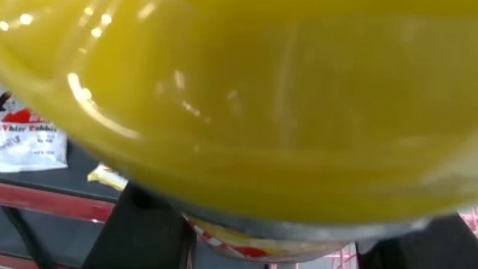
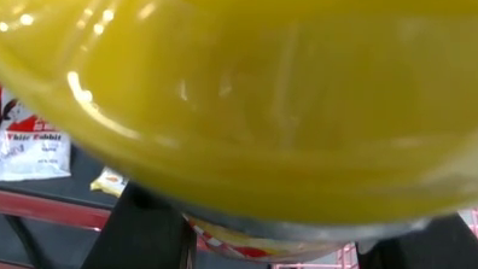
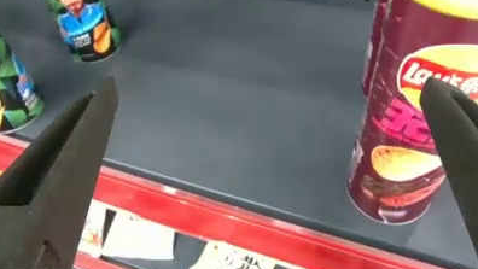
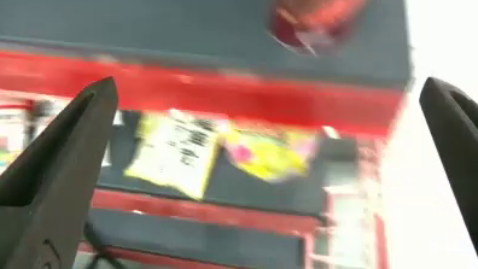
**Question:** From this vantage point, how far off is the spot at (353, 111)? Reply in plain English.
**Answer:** Around 28.3 centimeters.

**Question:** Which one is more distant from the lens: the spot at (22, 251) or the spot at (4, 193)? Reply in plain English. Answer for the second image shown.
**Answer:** The spot at (22, 251) is the farther one.

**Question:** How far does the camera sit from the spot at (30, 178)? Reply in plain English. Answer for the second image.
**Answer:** Roughly 63.1 centimeters from the viewpoint.

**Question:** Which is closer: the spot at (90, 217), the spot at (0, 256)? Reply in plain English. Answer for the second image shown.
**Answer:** The spot at (90, 217) is closest.

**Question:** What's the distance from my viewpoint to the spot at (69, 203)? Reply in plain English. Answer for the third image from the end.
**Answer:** It's 62.7 centimeters away.

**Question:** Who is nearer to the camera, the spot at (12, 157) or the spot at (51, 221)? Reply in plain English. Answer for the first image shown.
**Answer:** The spot at (12, 157) is closest.

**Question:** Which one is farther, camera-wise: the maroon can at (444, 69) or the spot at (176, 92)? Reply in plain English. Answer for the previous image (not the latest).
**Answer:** The spot at (176, 92) is more distant.

